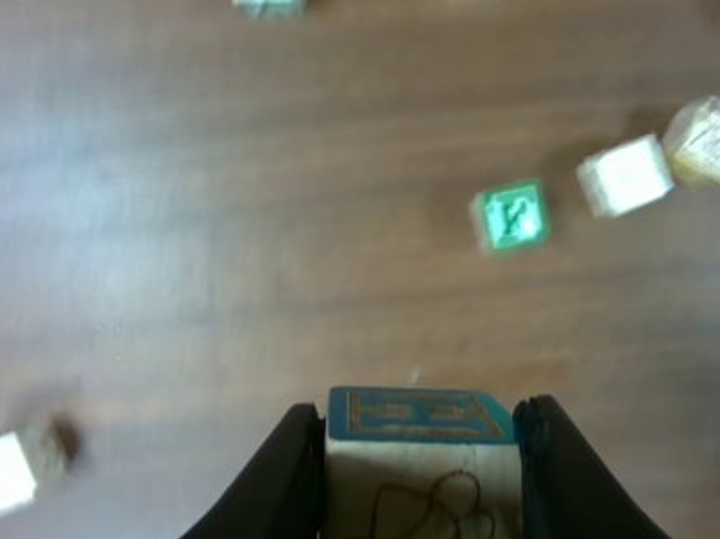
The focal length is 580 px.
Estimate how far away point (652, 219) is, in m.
0.327
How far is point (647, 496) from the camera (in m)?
0.329
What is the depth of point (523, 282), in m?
0.323
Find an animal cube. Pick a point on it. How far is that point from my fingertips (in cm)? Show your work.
Where the fingertips would meet: pixel (421, 435), depth ≈ 9.5 cm
Animal cube: pixel (625, 179), depth ≈ 29.5 cm
Forward = object depth - fingertip depth = 29.5 - 9.5 = 20.0 cm
Right of the fingertips ≈ 10.2 cm
Down from the fingertips ≈ -5.9 cm
Total distance = √(forward² + right² + down²) = √(20.0² + 10.2² + (-5.9)²) = 23.2 cm
